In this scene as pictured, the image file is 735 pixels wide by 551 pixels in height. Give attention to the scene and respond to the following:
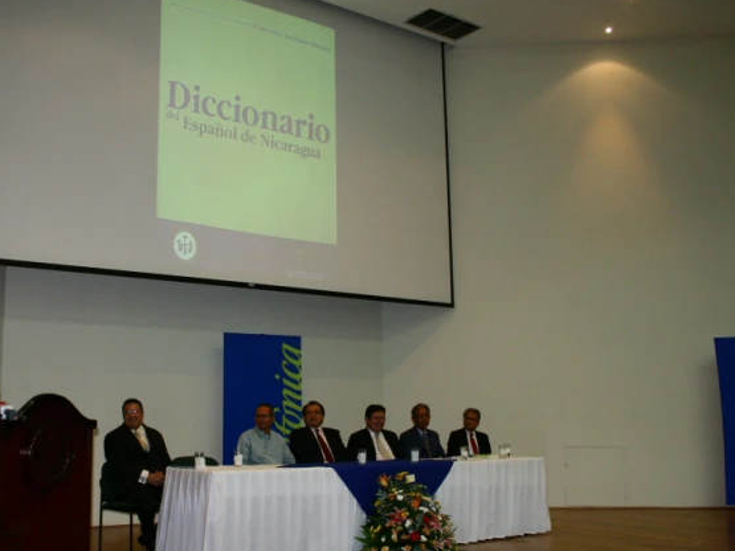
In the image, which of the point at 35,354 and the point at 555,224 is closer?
the point at 35,354

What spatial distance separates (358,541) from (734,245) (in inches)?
231

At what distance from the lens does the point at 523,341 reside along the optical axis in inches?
349

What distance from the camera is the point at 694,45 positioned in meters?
9.30

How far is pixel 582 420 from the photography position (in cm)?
866

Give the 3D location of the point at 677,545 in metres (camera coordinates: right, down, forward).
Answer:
(2.15, 1.87, 5.64)

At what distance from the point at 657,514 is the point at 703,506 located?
890 millimetres

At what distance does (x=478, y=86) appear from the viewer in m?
9.32

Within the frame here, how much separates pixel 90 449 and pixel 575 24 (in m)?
7.60

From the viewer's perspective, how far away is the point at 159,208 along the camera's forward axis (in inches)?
264

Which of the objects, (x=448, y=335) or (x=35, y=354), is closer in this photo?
(x=35, y=354)

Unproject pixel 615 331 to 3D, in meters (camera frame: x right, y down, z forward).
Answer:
(2.66, 0.61, 8.79)

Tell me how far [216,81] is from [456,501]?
422 centimetres

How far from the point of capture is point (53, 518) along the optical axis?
2.82m

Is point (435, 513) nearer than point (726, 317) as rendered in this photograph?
Yes

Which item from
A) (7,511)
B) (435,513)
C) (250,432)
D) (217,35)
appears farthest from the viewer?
(217,35)

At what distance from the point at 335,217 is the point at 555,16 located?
3.32 metres

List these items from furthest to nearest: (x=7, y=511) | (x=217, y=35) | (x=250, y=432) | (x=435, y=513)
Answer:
(x=217, y=35), (x=250, y=432), (x=435, y=513), (x=7, y=511)

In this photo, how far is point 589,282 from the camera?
29.2 ft

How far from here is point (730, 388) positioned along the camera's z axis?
811 centimetres

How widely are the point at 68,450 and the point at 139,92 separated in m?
4.50

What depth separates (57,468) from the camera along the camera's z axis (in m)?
2.86

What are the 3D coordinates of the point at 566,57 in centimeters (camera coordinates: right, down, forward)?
(226, -248, 936)
